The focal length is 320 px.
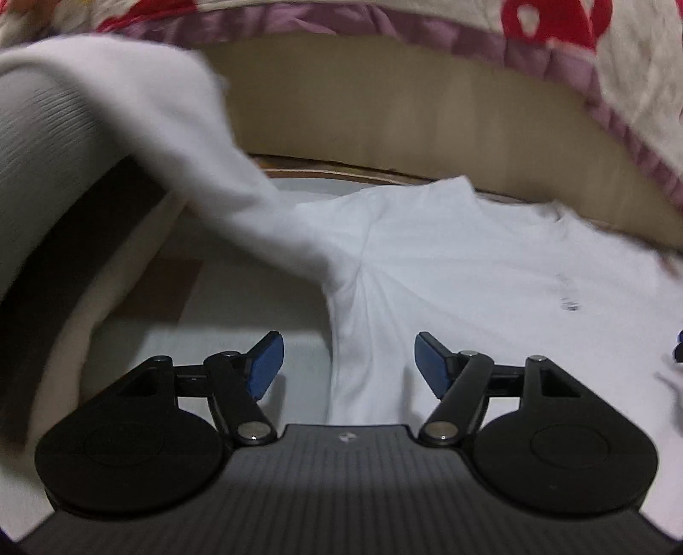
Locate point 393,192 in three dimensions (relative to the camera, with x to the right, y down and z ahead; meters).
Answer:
(0.053, -0.082, 0.345)

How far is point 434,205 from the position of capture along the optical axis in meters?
0.339

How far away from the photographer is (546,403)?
6.2 centimetres

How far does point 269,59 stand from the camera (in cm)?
31.6

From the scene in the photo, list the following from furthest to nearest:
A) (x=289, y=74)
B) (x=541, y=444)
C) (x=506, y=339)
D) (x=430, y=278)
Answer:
1. (x=289, y=74)
2. (x=430, y=278)
3. (x=506, y=339)
4. (x=541, y=444)

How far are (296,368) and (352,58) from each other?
0.337 meters

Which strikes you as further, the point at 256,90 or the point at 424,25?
the point at 256,90

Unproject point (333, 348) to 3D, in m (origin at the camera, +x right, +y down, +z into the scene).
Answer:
(-0.009, 0.054, 0.207)

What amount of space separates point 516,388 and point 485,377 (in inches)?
0.70

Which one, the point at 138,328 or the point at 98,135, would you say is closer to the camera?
the point at 98,135

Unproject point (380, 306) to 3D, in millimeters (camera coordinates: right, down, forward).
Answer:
(26, 31, 241)

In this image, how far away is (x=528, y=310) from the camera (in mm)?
251

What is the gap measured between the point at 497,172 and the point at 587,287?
207 mm

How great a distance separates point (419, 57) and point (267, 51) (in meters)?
0.182

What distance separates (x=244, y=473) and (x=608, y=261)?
51.8 centimetres

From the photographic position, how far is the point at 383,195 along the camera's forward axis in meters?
0.340

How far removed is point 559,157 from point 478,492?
0.492m

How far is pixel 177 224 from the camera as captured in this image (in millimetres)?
285

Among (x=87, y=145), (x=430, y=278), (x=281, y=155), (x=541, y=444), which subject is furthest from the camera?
(x=281, y=155)

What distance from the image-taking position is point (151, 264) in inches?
9.48

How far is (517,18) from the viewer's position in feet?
0.824

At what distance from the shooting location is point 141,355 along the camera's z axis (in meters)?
0.179

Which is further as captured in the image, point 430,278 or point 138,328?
point 430,278
